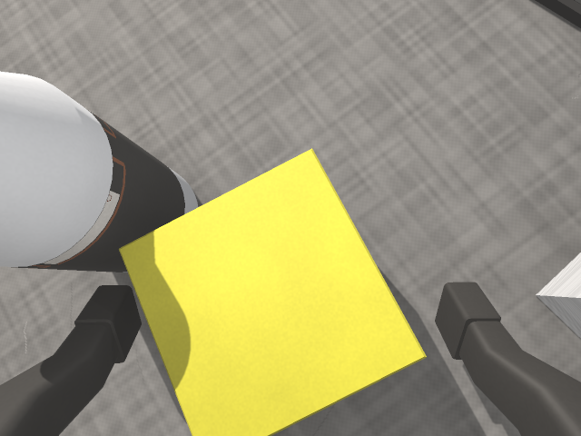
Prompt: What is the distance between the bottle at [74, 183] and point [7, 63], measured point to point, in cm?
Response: 14.8 centimeters

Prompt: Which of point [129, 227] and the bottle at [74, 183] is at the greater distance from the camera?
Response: point [129, 227]

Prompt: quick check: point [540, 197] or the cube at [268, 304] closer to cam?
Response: the cube at [268, 304]

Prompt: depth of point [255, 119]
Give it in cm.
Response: 15.7 centimeters

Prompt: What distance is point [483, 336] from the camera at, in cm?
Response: 9.2 centimeters

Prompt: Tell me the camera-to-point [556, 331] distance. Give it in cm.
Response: 13.0 centimeters

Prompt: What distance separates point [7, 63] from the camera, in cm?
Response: 17.6 centimeters

